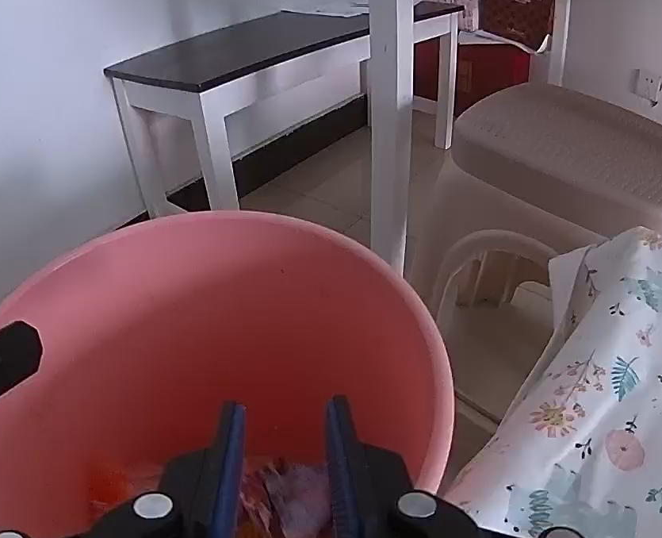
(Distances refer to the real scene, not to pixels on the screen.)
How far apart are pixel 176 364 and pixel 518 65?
148.9 cm

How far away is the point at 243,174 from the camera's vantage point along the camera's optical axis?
4.132 feet

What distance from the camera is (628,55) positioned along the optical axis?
1.274m

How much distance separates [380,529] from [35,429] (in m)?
0.227

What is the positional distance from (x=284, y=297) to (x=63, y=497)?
0.177 meters

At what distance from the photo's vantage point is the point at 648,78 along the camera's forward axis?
1268 mm

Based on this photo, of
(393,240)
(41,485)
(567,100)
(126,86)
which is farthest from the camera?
(126,86)

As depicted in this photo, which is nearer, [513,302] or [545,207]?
[545,207]

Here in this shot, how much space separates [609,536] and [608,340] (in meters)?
0.105

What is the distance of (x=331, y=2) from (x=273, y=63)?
58.6cm

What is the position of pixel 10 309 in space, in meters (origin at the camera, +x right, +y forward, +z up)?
(-0.164, 0.212, -0.020)

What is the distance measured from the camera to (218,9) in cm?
97.9

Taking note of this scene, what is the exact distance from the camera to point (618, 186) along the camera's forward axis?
0.387m

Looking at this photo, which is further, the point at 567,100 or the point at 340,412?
the point at 567,100

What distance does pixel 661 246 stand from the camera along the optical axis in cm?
27.7

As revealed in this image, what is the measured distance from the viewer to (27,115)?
28.82 inches

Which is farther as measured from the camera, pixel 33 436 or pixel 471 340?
pixel 471 340

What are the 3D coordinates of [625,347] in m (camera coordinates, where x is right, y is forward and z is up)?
(0.158, 0.223, -0.040)

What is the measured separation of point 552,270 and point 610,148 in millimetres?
195

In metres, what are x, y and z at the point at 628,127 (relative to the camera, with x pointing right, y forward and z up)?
(0.359, 0.489, 0.170)

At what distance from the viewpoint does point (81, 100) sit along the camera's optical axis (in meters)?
0.810

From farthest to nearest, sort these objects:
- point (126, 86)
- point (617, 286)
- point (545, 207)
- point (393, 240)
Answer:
point (126, 86)
point (393, 240)
point (545, 207)
point (617, 286)

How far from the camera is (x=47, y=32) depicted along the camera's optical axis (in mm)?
697
